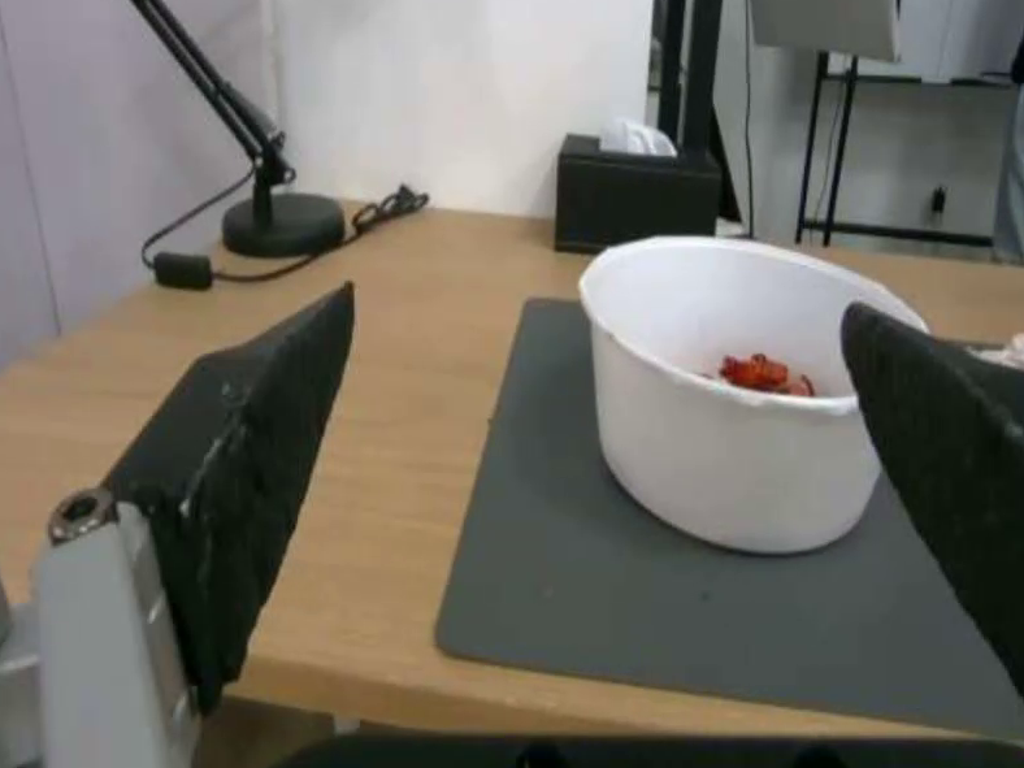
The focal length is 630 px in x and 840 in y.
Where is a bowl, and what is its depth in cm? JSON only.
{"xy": [729, 400], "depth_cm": 33.6}
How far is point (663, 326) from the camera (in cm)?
52.5
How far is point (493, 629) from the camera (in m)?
0.334
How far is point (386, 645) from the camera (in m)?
0.325
